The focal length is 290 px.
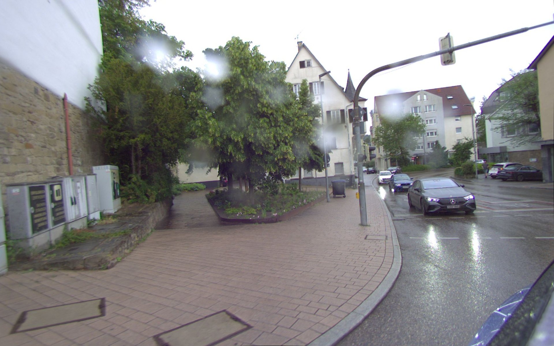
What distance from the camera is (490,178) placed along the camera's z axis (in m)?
29.1

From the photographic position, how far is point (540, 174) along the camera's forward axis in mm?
26170

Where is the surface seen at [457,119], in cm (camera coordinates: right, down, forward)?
(4204, -1100, 6534)

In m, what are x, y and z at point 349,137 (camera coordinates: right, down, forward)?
(8.29, -3.36, 31.21)

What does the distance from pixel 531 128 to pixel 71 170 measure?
132 ft

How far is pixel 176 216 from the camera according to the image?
12.3m

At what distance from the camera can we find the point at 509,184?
75.1 feet

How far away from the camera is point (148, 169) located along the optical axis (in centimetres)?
1205

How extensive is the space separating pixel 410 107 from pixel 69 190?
6984 centimetres

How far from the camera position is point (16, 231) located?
516 cm

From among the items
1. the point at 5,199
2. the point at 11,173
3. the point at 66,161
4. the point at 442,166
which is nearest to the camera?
the point at 5,199

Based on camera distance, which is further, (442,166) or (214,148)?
(442,166)

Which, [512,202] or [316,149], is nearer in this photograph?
[512,202]

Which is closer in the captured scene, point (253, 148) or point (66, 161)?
point (66, 161)

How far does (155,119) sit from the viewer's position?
10.9m

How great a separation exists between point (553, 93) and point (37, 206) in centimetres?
2904

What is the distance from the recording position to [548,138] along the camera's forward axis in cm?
2025

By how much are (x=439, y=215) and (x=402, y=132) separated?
179ft

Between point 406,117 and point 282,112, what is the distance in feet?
177

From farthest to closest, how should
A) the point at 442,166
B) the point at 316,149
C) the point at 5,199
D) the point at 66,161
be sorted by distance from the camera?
1. the point at 442,166
2. the point at 316,149
3. the point at 66,161
4. the point at 5,199

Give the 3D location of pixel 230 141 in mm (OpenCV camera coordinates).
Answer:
(-1715, -1096, 11633)

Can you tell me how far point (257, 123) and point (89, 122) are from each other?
263 inches

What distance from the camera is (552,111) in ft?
67.1
